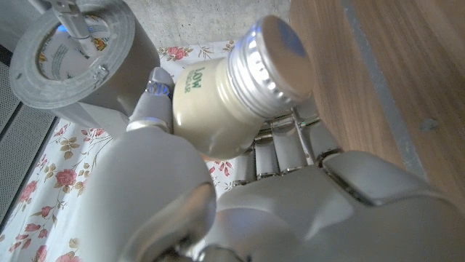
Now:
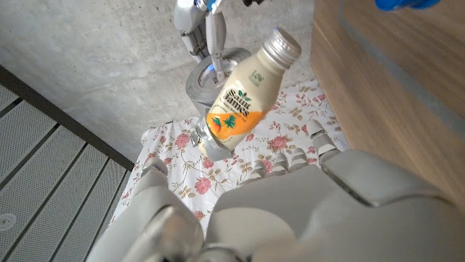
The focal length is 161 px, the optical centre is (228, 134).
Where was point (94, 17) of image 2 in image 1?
out of view
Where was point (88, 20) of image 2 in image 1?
out of view
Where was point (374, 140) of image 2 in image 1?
[324, 109]
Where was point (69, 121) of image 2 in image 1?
out of view
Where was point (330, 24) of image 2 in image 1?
out of view
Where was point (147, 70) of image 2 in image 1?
out of view
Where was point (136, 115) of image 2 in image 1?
hidden
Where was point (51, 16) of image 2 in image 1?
out of view
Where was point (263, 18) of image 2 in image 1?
out of view
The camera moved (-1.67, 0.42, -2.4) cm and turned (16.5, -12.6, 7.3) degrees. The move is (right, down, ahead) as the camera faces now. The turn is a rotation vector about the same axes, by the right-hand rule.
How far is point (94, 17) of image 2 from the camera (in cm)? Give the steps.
In image 1: out of view, so can't triangulate
Depth: about 67.5 cm
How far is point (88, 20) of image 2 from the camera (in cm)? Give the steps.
In image 1: out of view, so can't triangulate
Depth: about 68.5 cm
